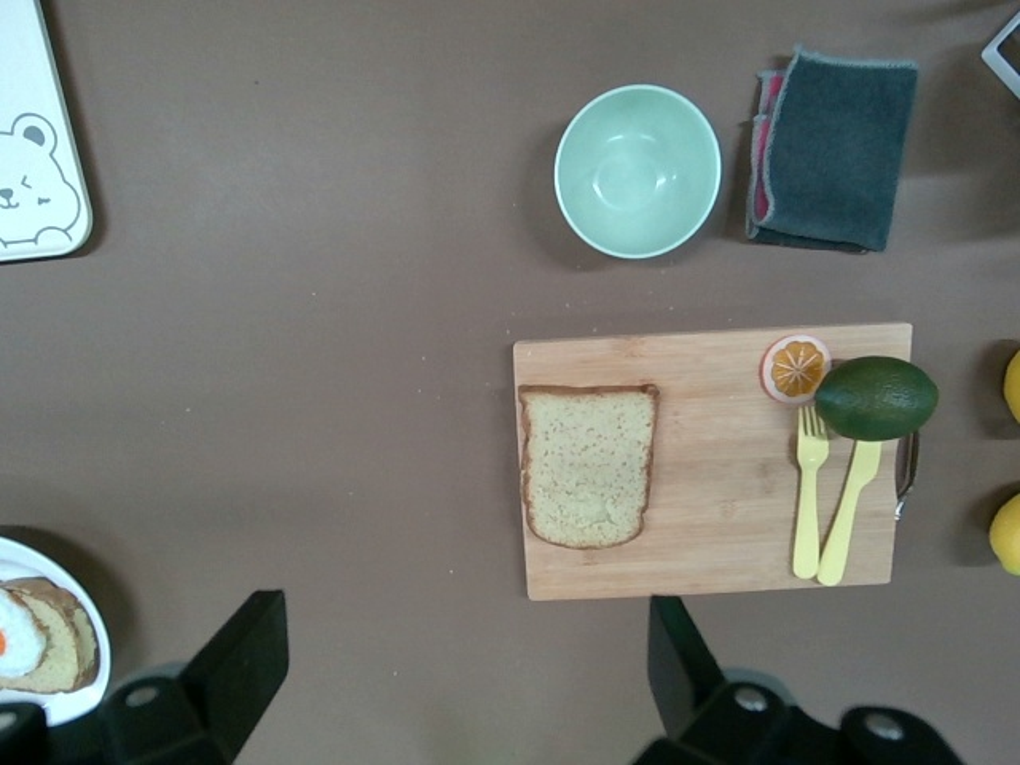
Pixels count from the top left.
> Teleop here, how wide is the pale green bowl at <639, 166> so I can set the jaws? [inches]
Around 4.7 inches.
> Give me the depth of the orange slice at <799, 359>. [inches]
Around 20.0 inches.
